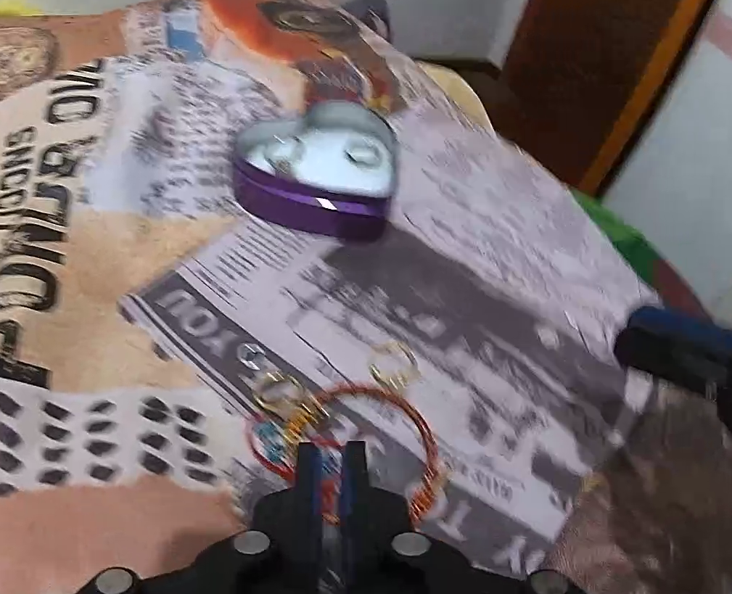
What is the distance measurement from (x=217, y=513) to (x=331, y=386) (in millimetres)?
73

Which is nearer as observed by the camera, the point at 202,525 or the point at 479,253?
the point at 202,525

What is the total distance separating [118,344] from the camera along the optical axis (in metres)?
0.167

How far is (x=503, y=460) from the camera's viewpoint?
0.536 ft

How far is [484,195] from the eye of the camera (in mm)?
289

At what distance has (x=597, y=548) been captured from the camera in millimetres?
136

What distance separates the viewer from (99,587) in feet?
0.177

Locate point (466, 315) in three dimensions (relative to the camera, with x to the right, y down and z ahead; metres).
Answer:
(0.049, 0.009, 0.214)

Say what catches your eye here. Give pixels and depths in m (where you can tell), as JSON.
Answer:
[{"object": "wooden door", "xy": [610, 22], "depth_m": 1.370}, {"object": "bracelet", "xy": [425, 436]}]

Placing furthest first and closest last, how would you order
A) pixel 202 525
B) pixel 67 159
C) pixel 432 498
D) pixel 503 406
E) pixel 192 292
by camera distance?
pixel 67 159
pixel 192 292
pixel 503 406
pixel 432 498
pixel 202 525

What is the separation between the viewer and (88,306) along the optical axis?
170mm

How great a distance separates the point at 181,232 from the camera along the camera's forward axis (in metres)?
0.226

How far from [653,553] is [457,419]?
10.9 cm

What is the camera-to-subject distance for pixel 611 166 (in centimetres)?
108.0

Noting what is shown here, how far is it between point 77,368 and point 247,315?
81 mm

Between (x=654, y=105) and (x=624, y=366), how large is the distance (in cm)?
115.9

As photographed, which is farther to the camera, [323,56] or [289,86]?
[323,56]

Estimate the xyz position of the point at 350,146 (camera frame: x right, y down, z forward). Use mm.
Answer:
(-8, -93, 264)
